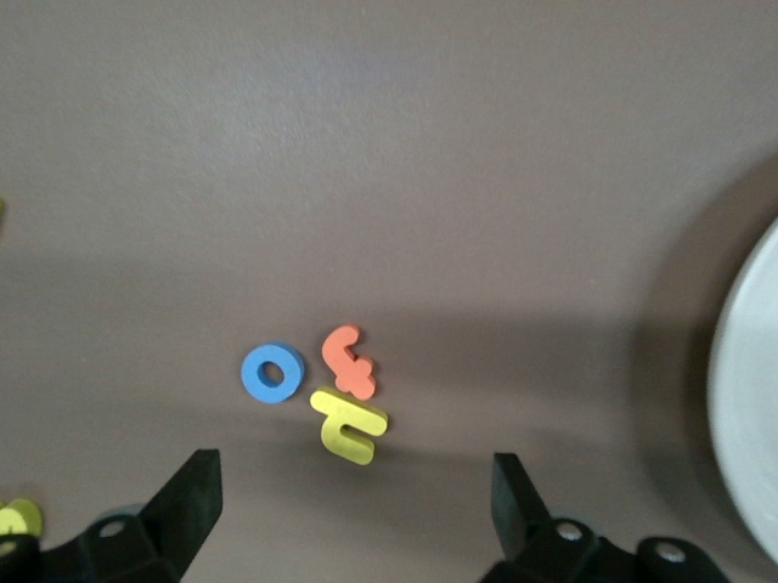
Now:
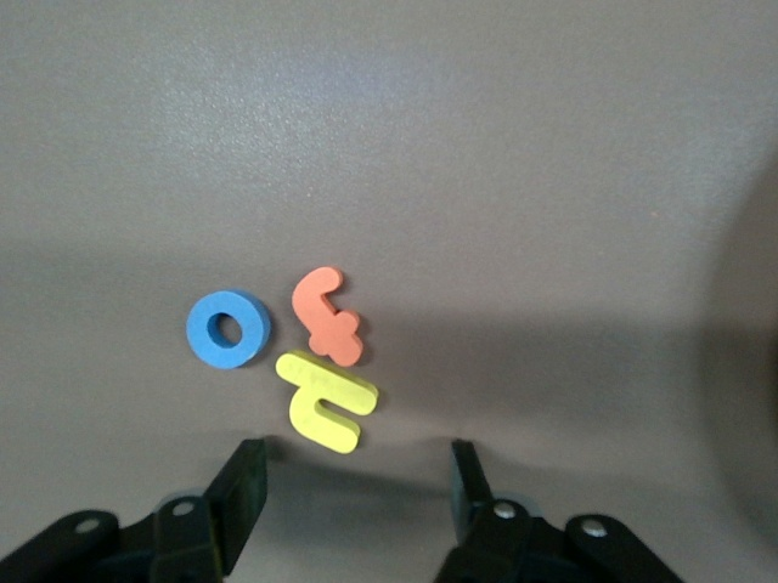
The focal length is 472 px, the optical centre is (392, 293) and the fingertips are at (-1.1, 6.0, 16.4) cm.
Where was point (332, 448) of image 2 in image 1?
[354, 461]
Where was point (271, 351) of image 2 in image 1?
[305, 388]
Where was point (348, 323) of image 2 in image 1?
[364, 368]
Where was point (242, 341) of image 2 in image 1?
[284, 382]
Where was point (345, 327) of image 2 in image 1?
[363, 370]
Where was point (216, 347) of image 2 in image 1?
[265, 387]
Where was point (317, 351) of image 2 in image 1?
[342, 389]
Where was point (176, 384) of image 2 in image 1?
[232, 415]
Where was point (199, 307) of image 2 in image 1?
[250, 358]
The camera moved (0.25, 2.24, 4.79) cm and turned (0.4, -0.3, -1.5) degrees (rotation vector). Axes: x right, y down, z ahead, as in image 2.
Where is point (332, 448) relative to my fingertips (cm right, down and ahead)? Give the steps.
In image 1: (354, 461)
Lens distortion: small
Without the rotation = (354, 461) rotated by (-0.4, 0.3, 1.5) degrees = (352, 464)
Parallax in x = 352 − 332 = 20 px
Pixels from centre = 352 − 392 = -40 px
Depth = (focal length × move right − pixels from centre × move ahead) ÷ parallax = (472 × 0.25 − (-40) × 4.79) ÷ 20 = (118 − (-191.6)) ÷ 20 = 309.6 ÷ 20 = 15.5 cm
Right of the camera = (x − centre x) × depth ÷ focal length = (332 − 392) × 15.5 ÷ 472 = -2.0 cm
Down from the camera = (y − centre y) × depth ÷ focal length = (448 − 293) × 15.5 ÷ 472 = 5.1 cm
From the fingertips = (right, down, depth) − fingertips = (-2.0, 5.1, 15.5) − (-1.1, 6.0, 16.4) = (-0.9, -0.9, -0.9) cm
Between the fingers? yes
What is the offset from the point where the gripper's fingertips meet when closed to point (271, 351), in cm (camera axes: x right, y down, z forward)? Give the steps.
In image 1: (305, 388)
Lens distortion: small
Without the rotation = (305, 388) rotated by (-0.4, 0.3, 1.5) degrees = (305, 389)
Parallax in y = 389 − 351 = 38 px
Pixels from centre = 389 − 293 = 96 px
Depth = (focal length × move down − pixels from centre × move ahead) ÷ parallax = (472 × 2.24 − 96 × 4.79) ÷ 38 = (1057.28 − 459.84) ÷ 38 = 597.44 ÷ 38 = 15.7 cm
Right of the camera = (x − centre x) × depth ÷ focal length = (271 − 392) × 15.7 ÷ 472 = -4.0 cm
Down from the camera = (y − centre y) × depth ÷ focal length = (351 − 293) × 15.7 ÷ 472 = 1.9 cm
From the fingertips = (right, down, depth) − fingertips = (-4.0, 1.9, 15.7) − (-1.1, 6.0, 16.4) = (-2.9, -4.1, -0.7) cm
Between the fingers? no
